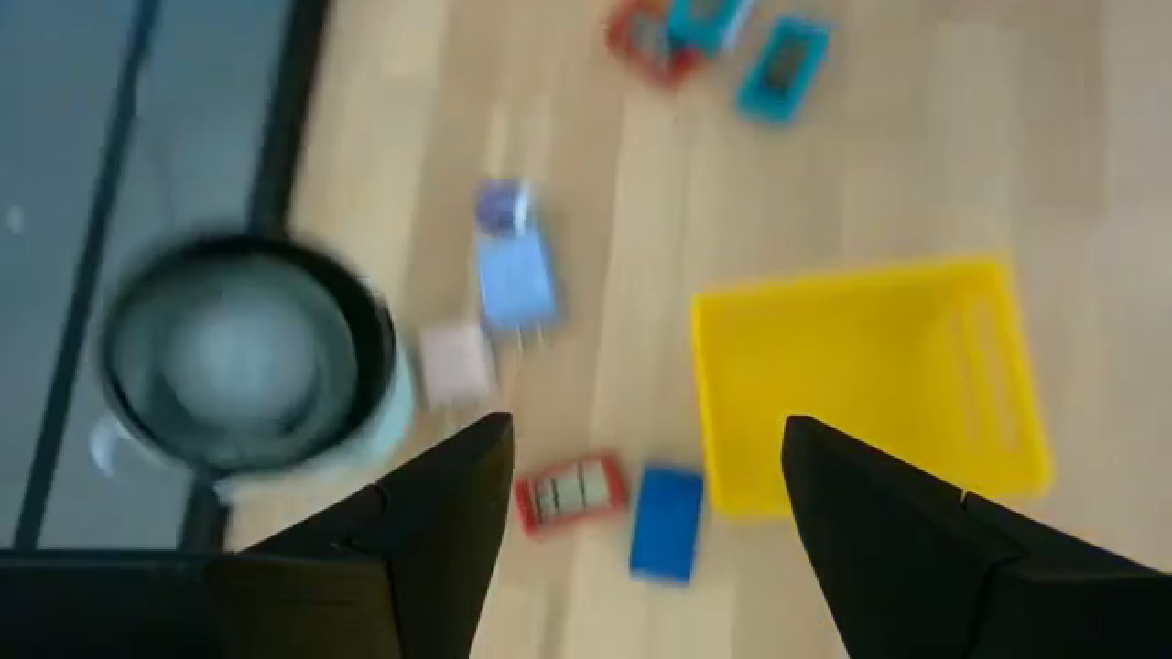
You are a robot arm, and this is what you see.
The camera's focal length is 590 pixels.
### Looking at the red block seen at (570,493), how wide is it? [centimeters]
approx. 3.5 cm

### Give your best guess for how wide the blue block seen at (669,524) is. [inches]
approx. 1.4 in

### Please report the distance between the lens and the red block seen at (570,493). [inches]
approx. 13.7 in

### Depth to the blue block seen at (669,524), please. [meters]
approx. 0.331 m

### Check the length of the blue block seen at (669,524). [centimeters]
approx. 6.2 cm

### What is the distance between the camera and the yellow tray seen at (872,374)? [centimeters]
approx. 33.9 cm

